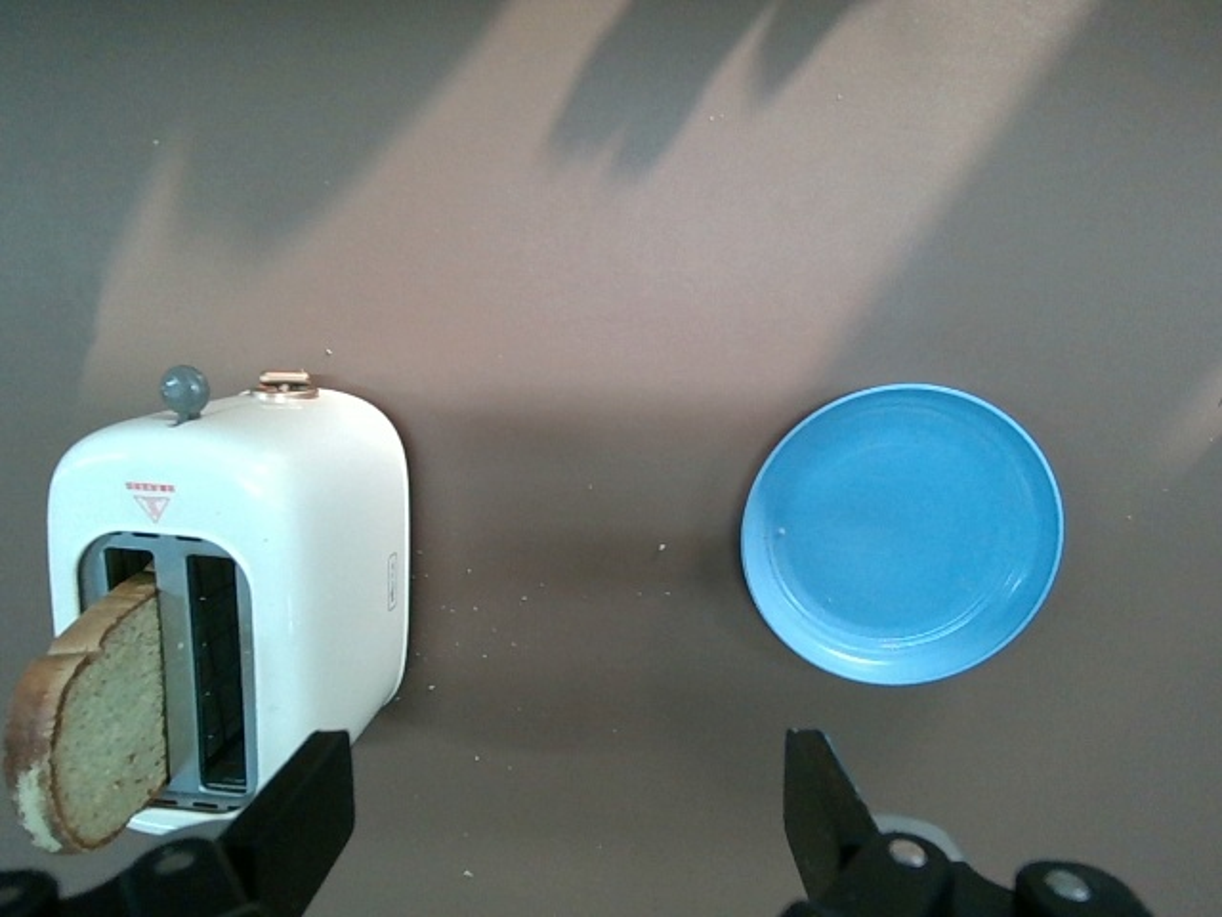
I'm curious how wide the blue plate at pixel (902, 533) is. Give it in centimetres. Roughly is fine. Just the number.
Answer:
20
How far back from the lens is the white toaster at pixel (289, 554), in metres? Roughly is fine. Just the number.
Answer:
0.35
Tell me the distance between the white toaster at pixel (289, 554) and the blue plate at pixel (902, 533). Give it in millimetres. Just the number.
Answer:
369
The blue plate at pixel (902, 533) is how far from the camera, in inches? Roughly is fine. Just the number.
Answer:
19
